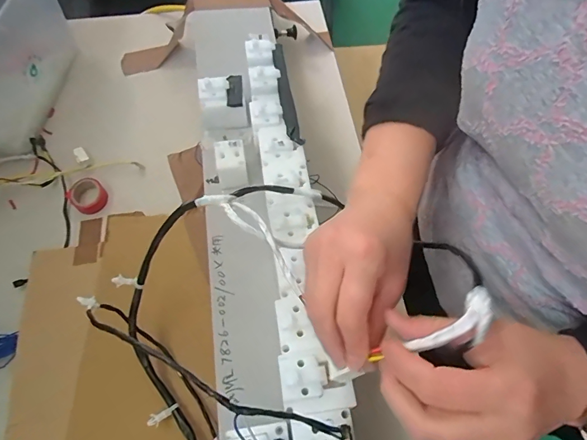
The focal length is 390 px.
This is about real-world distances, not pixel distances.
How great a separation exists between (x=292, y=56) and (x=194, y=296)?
1.348 feet

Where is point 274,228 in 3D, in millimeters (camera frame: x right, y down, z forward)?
(-18, 8, 363)

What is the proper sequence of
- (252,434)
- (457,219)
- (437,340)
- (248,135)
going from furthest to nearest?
(248,135), (457,219), (252,434), (437,340)

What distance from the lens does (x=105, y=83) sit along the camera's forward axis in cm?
61.0

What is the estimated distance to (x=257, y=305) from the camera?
37.1cm

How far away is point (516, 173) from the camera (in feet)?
0.774

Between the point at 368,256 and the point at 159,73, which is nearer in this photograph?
the point at 368,256

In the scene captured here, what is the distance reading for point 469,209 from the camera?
1.128 feet

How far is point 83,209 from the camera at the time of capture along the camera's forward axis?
1.608 feet

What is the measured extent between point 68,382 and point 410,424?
1.160 ft

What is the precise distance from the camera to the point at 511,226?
289mm

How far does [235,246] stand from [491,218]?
0.237 metres

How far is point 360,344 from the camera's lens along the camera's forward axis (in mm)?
253

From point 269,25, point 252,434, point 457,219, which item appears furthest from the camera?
point 269,25

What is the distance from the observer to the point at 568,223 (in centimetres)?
20.8

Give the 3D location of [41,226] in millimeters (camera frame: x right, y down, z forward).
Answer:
(-382, 10, 594)

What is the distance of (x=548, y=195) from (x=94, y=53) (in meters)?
0.664

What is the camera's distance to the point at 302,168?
1.305 ft

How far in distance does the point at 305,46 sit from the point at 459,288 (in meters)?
0.450

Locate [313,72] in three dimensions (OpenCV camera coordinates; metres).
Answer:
(0.033, -0.238, 0.633)

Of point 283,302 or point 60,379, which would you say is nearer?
point 283,302

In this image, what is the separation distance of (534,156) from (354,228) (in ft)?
0.354

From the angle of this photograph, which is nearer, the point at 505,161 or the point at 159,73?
the point at 505,161
